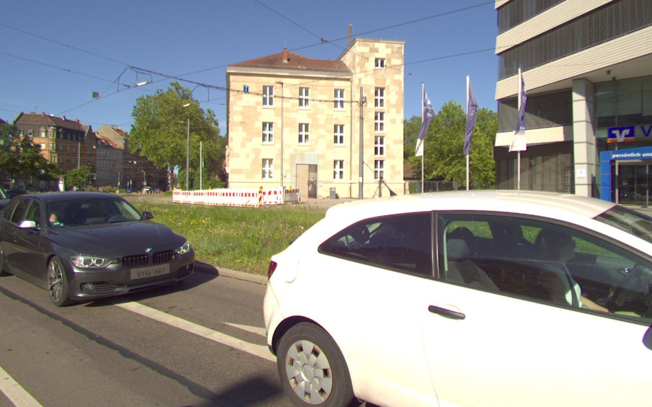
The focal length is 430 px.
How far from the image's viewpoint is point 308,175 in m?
43.0

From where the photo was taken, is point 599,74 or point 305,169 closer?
point 599,74

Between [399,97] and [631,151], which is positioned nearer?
[631,151]

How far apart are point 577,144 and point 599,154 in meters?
1.70

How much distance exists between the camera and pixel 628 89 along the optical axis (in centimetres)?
2934

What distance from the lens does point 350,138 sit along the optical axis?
143ft

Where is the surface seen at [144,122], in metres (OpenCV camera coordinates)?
(-27.07, -11.65, 62.16)

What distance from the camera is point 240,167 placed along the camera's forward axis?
4109 cm

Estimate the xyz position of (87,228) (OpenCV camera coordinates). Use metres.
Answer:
(-3.32, 0.34, 5.85)

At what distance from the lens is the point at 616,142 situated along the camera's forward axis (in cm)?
2949

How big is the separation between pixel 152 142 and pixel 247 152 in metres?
24.7

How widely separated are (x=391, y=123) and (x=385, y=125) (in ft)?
2.20

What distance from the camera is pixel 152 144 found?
193ft

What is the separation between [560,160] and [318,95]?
71.7ft

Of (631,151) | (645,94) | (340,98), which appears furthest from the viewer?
(340,98)

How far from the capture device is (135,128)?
62.3 m

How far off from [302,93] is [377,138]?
8626 millimetres

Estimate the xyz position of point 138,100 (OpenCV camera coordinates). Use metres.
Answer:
(-29.43, -15.76, 65.24)

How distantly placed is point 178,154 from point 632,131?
53.7 meters

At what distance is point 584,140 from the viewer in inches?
1145

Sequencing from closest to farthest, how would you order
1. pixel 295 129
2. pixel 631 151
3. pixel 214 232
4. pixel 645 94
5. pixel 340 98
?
pixel 214 232, pixel 631 151, pixel 645 94, pixel 295 129, pixel 340 98

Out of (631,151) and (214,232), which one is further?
(631,151)

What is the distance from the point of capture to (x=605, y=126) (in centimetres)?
3306
